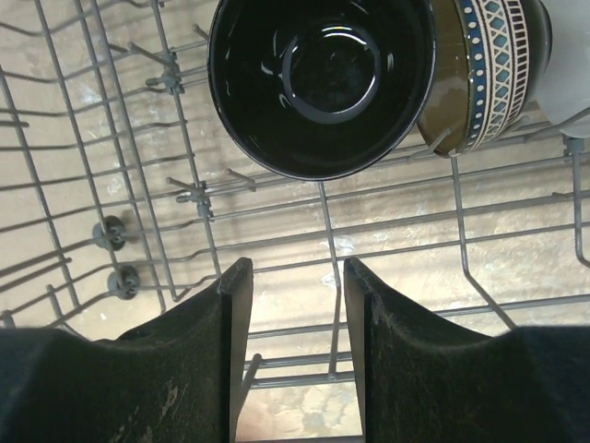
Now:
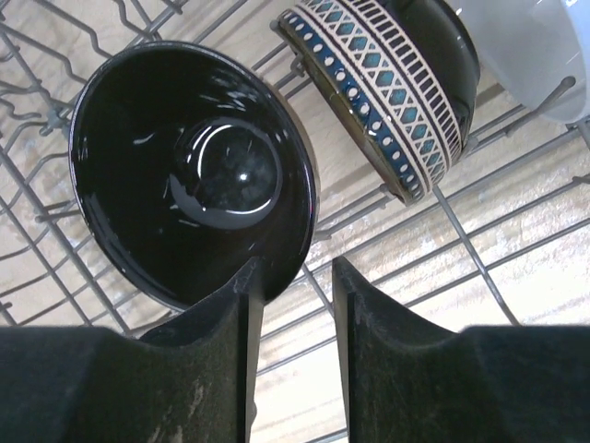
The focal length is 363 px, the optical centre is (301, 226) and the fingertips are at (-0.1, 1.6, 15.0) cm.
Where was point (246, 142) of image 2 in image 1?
[352, 54]
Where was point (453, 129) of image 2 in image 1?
[518, 103]
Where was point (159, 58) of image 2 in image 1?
out of view
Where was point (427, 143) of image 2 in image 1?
[501, 103]
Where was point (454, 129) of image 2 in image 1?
[518, 104]
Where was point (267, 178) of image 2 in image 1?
[356, 91]
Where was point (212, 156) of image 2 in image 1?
[316, 55]
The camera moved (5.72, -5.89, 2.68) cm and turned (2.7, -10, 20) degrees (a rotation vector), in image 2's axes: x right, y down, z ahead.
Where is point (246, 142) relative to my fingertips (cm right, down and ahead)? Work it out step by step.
In image 1: (352, 54)
Lens distortion: small
Corrected for the turn = (352, 54) rotated by (-2.7, 10, -20) degrees = (355, 52)
Disparity in x = 355 − 246 = 109 px
Pixels from centre = 355 − 301 = 54 px
Depth = (focal length × move right − pixels from centre × move ahead) ÷ disparity = (363 × 5.72 − 54 × 2.68) ÷ 109 = (2076.36 − 144.72) ÷ 109 = 1931.64 ÷ 109 = 17.7 cm
Right of the camera = (x − centre x) × depth ÷ focal length = (246 − 301) × 17.7 ÷ 363 = -2.7 cm
Down from the camera = (y − centre y) × depth ÷ focal length = (142 − 226) × 17.7 ÷ 363 = -4.1 cm
Offset = (right, down, depth) − fingertips = (-2.7, -4.1, 17.7) − (-0.1, 1.6, 15.0) = (-2.6, -5.7, 2.7) cm
If I closed now, would that point be between the fingertips? no
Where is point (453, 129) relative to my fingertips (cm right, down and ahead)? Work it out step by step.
In image 1: (518, 103)
Lens distortion: small
Corrected for the turn = (518, 103) rotated by (-2.7, 10, -20) degrees = (546, 24)
Disparity in y = 24 − 129 = -105 px
Pixels from centre = 24 − 226 = -202 px
Depth = (focal length × move down − pixels from centre × move ahead) ÷ disparity = (363 × (-5.89) − (-202) × 2.68) ÷ (-105) = (-2138.07 − (-541.36)) ÷ (-105) = -1596.71 ÷ (-105) = 15.2 cm
Right of the camera = (x − centre x) × depth ÷ focal length = (453 − 301) × 15.2 ÷ 363 = 6.4 cm
Down from the camera = (y − centre y) × depth ÷ focal length = (129 − 226) × 15.2 ÷ 363 = -4.1 cm
Offset = (right, down, depth) − fingertips = (6.4, -4.1, 15.2) − (-0.1, 1.6, 15.0) = (6.5, -5.7, 0.2) cm
If I closed now, would that point be between the fingertips? no
